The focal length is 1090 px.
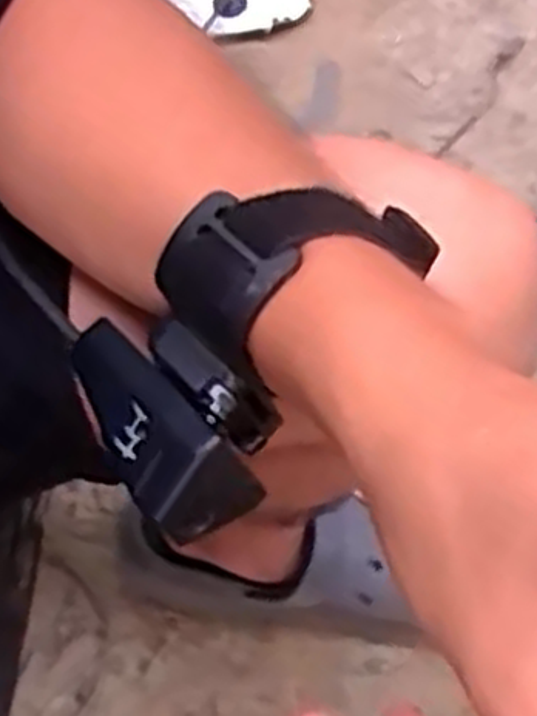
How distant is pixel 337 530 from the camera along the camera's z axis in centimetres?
66.2

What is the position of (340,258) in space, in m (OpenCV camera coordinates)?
(0.019, -0.026, 0.278)

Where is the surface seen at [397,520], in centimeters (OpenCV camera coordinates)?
(2.8, 3.6, 23.9)

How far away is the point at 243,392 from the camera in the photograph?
29.9cm

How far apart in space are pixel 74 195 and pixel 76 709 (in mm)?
505

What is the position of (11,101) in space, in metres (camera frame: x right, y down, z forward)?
(-0.079, -0.080, 0.339)

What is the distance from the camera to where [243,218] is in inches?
11.28

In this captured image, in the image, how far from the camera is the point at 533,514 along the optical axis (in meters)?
0.213

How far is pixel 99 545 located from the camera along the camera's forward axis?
770 mm

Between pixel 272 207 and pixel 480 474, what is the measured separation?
0.101 m

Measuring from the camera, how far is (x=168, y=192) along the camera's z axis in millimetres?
301

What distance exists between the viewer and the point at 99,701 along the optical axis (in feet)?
2.415

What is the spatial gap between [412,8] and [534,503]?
75.9cm

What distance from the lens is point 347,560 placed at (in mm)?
680

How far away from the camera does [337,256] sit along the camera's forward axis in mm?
279

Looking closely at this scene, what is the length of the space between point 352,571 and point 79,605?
7.84 inches

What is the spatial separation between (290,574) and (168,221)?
1.355 feet

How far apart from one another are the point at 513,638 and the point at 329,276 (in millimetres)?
102
